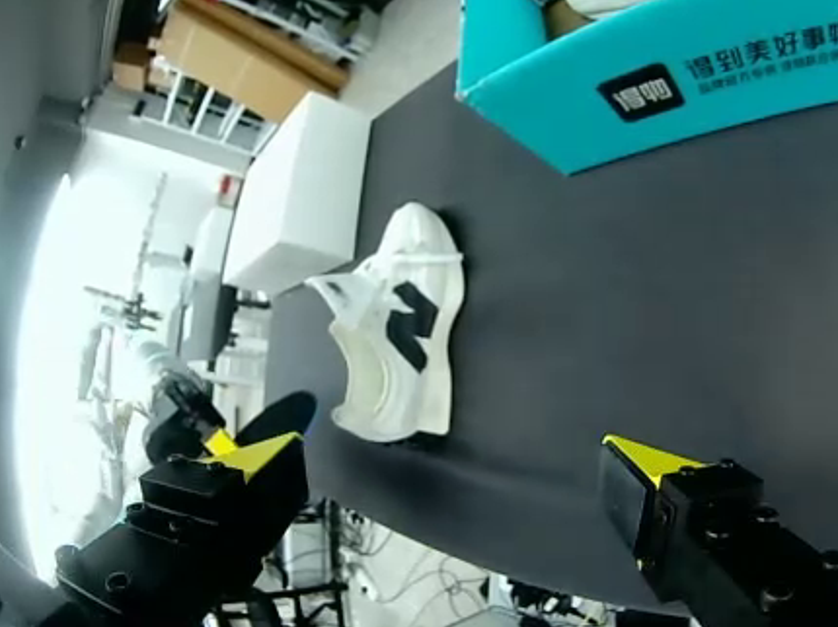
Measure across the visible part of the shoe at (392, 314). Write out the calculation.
Real span ≈ 20.9 cm
Endpoints: (380, 248), (414, 432)
Apparent span = √((414 − 380)² + (432 − 248)²) = 187 px
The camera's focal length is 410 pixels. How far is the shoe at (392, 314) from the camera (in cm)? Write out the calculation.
Depth = focal length × real span / apparent span = 410 × 20.9 / 187 = 45.8 cm
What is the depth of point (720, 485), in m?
0.064
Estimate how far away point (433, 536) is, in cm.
43.3
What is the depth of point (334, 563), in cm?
175.9
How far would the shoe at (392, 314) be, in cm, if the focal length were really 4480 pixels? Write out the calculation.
Depth = focal length × real span / apparent span = 4480 × 20.9 / 187 = 500.7 cm
